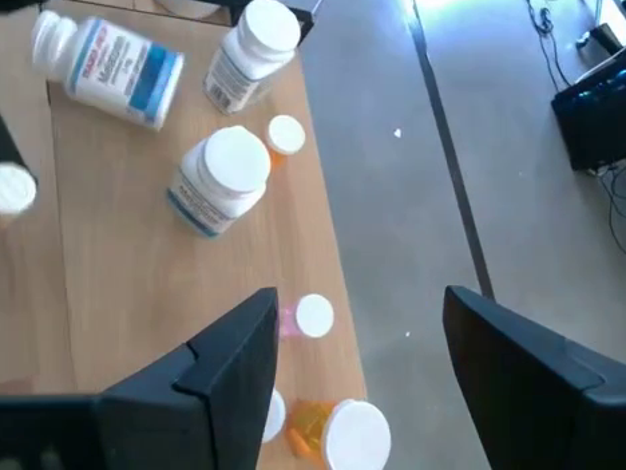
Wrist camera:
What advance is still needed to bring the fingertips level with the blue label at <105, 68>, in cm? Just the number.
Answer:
17.3
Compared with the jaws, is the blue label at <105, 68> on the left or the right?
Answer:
left
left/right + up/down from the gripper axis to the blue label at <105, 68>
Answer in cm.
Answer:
left by 14.2, up by 5.6
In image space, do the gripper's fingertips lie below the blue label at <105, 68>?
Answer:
yes
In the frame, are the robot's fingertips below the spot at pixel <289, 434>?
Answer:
no
